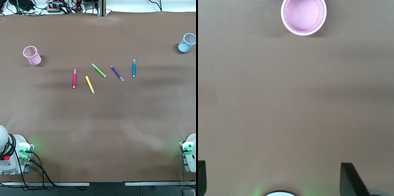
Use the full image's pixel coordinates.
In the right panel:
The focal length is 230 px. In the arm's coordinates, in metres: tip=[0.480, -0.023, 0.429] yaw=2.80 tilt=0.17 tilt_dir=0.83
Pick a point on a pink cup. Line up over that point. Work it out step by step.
Pink cup: pixel (284, 12)
Where the gripper would land: (294, 73)
Gap right in the image ≈ -0.015 m
Gap up in the image ≈ 0.142 m
Image right, in the arm's axes = (cos(yaw), sin(yaw)) = (cos(2.80), sin(2.80)) = (-0.942, 0.335)
Image up, in the arm's axes = (-sin(yaw), cos(yaw)) = (-0.335, -0.942)
Move = gap right · image right + gap up · image up = -0.015 · (-0.942, 0.335) + 0.142 · (-0.335, -0.942) = (-0.033, -0.139) m
New position = tip + move = (0.480, -0.023) + (-0.033, -0.139) = (0.447, -0.162) m
Length of the move = √((-0.033)² + (-0.139)²) = 0.143 m
Lined up already (within 0.02 m)? 0.143 ≥ 0.02, so no
